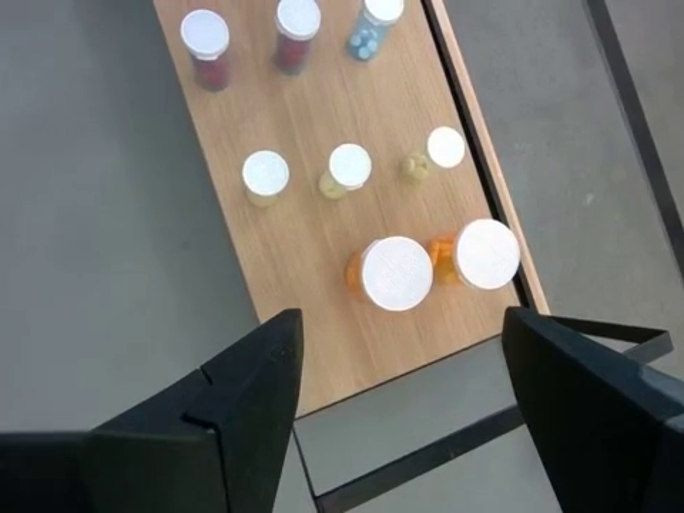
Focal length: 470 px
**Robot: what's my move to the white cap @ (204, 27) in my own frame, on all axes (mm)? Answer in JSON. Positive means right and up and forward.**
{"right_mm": -105, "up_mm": 85, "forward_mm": 196}

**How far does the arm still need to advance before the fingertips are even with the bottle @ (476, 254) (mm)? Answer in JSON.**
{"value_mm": 181}

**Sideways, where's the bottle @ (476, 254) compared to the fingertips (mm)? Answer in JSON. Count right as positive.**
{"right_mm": 57}

